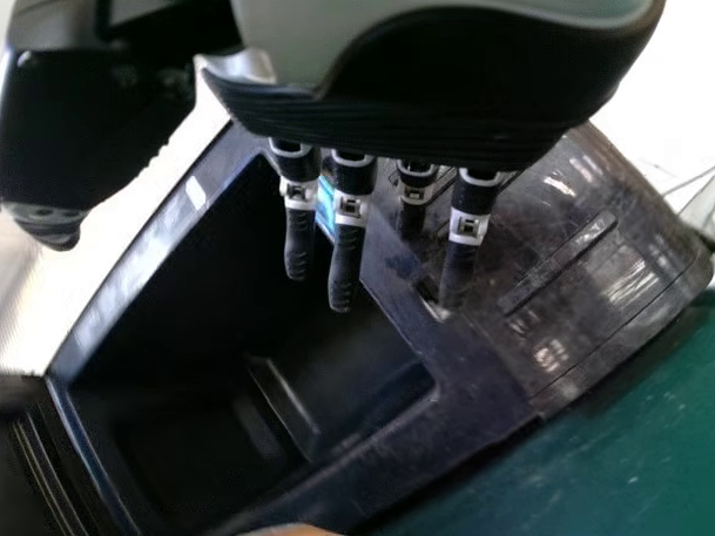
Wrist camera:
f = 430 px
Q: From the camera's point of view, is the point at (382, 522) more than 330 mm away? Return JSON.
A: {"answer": false}
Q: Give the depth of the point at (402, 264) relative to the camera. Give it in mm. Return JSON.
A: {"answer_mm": 212}
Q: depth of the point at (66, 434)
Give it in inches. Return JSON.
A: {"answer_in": 12.3}
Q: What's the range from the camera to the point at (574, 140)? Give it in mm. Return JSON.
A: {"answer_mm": 156}
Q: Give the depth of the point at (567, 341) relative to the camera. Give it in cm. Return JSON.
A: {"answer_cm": 15.7}
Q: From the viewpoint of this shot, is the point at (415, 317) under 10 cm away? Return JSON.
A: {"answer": false}
